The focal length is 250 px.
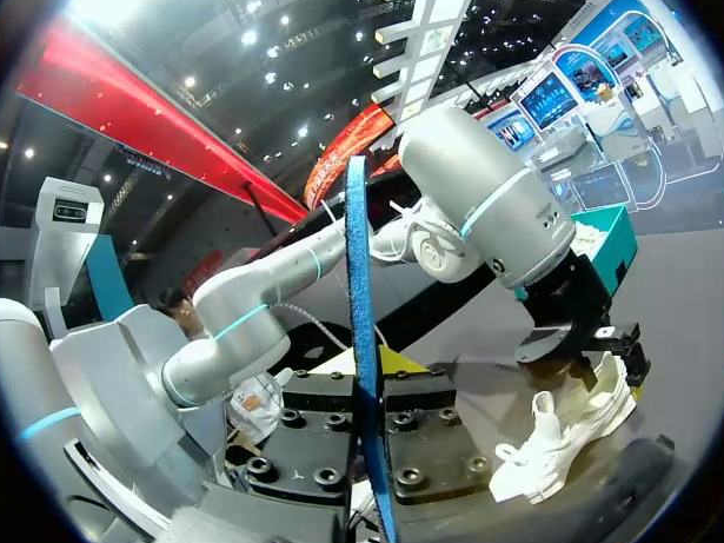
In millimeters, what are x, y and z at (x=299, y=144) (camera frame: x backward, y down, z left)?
(-6249, -3561, 1791)

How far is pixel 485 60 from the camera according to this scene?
203.05 inches

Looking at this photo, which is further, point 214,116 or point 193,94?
point 214,116

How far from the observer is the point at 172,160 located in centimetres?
390.1

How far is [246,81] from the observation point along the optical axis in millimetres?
3814

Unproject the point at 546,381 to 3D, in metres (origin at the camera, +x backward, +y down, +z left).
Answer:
(-0.378, 0.237, -0.380)

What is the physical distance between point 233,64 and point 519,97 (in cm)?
802.5

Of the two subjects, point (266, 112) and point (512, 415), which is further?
point (266, 112)

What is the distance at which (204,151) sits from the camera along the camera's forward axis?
4.300m

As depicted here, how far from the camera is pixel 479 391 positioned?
511 millimetres

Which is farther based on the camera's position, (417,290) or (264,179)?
(264,179)

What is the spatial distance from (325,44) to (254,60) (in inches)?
64.37

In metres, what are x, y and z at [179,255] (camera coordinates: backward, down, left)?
(-5.826, -0.391, 5.293)

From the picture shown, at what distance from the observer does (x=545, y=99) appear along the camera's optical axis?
4.387 meters

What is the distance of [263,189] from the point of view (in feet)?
20.052

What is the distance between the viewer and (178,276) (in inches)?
229.48

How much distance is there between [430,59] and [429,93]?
1195mm

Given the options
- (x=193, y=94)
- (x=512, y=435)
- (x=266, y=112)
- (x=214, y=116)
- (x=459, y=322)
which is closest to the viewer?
(x=512, y=435)

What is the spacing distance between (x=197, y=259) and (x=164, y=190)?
2170 millimetres

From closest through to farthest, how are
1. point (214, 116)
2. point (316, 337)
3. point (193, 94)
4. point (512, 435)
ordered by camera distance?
1. point (512, 435)
2. point (316, 337)
3. point (193, 94)
4. point (214, 116)

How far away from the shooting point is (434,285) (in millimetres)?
2739

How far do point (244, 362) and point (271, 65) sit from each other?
5.944 m

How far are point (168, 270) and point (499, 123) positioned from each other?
10.929 metres
